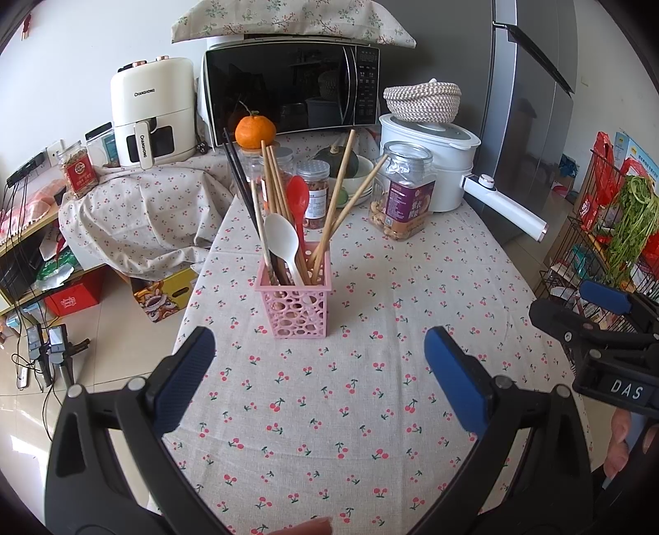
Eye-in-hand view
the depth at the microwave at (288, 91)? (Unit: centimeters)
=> 50.8
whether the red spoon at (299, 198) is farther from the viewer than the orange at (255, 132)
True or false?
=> False.
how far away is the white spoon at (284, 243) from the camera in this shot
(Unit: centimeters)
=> 27.7
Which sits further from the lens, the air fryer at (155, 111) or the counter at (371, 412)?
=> air fryer
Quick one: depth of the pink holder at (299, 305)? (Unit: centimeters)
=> 27.1
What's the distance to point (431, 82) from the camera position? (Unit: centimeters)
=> 37.2
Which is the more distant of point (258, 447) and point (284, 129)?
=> point (284, 129)
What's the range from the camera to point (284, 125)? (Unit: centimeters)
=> 56.5
